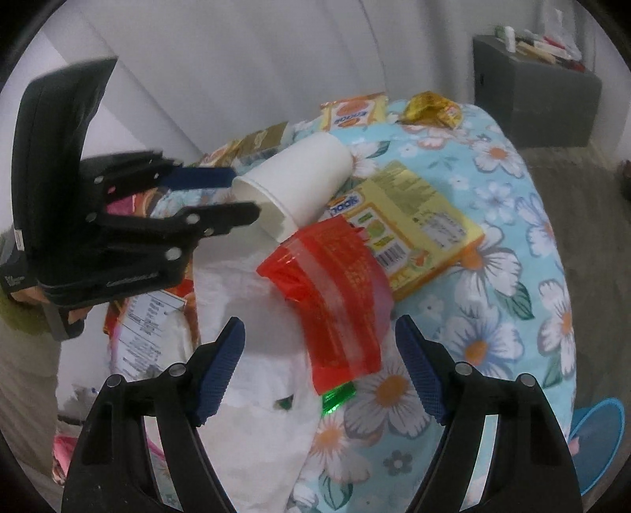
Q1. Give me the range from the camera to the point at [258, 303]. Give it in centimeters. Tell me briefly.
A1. From the lens, the point at [258, 303] is about 15.6cm away.

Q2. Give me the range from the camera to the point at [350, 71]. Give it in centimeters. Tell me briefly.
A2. From the lens, the point at [350, 71] is about 68.9cm away.

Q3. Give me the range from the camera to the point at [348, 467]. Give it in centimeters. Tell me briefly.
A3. From the lens, the point at [348, 467] is about 12.4cm away.

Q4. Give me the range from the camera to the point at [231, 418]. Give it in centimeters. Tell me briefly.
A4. From the lens, the point at [231, 418] is about 12.6cm away.

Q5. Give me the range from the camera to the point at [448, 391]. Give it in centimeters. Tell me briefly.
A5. From the lens, the point at [448, 391] is about 6.3cm away.

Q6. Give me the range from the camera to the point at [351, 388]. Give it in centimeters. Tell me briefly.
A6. From the lens, the point at [351, 388] is about 15.1cm away.

